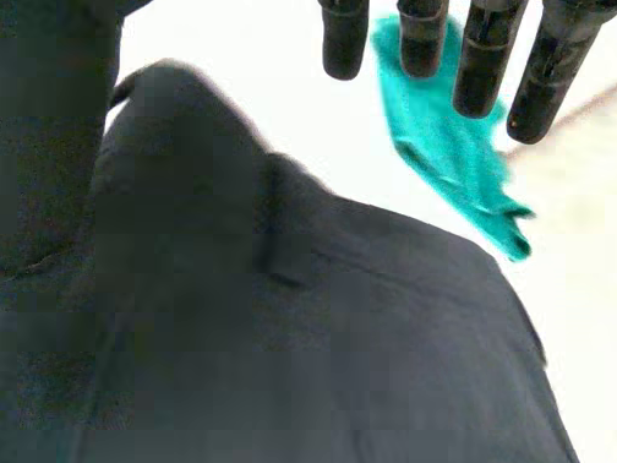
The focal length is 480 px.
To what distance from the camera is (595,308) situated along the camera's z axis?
0.650 metres

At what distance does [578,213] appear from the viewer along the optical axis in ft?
2.396

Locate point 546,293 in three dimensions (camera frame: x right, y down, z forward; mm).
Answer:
(340, 88, 670)

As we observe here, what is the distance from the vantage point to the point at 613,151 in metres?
0.728

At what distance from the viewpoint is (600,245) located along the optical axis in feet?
2.237

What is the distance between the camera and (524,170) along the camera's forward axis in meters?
0.843

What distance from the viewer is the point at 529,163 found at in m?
0.842

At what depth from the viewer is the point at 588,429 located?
0.502 meters

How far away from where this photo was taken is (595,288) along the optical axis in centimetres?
66.2

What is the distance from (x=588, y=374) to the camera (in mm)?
612
